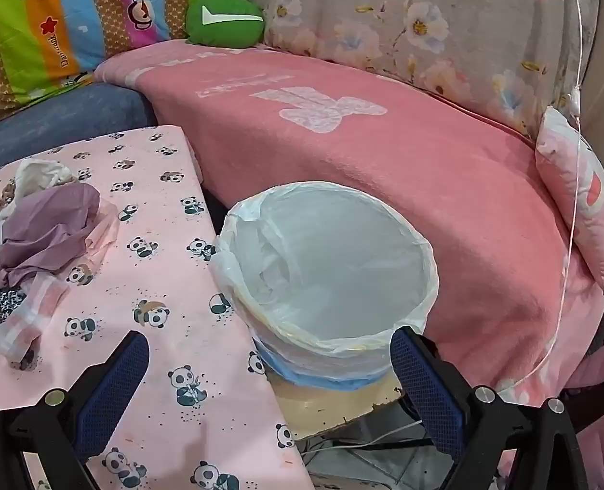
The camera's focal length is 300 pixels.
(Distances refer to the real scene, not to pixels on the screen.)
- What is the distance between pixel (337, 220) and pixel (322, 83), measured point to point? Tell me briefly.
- roughly 47.2 centimetres
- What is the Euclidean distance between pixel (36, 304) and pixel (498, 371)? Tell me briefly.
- roughly 59.2 centimetres
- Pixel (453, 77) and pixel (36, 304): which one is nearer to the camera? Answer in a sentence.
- Pixel (36, 304) is nearer the lens.
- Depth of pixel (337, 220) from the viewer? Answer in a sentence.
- It's roughly 43.2 centimetres from the lens.
